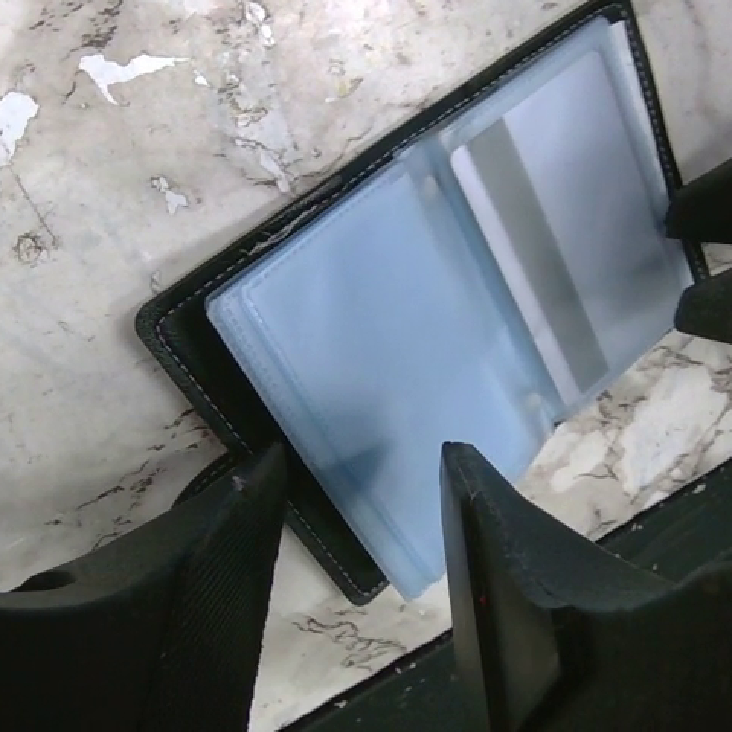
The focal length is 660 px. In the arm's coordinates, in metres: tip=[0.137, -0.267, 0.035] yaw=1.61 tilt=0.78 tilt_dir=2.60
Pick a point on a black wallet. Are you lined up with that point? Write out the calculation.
Black wallet: pixel (176, 328)
Spot straight below the gripper: (338, 439)
Error right in the image ~ -0.034 m
Error up in the image ~ 0.028 m
Image right, in the arm's axes = (cos(yaw), sin(yaw)) = (cos(1.61), sin(1.61)) = (-0.039, 0.999)
Image up, in the arm's axes = (-sin(yaw), cos(yaw)) = (-0.999, -0.039)
Move = error right * image right + error up * image up = -0.034 * (-0.039, 0.999) + 0.028 * (-0.999, -0.039) = (-0.027, -0.035) m
New position = tip + move = (0.137, -0.267) + (-0.027, -0.035) = (0.110, -0.302) m
Distance to move = sqrt((-0.027)**2 + (-0.035)**2) = 0.044 m
Lined up (within 0.02 m)? 0.044 >= 0.02, so no
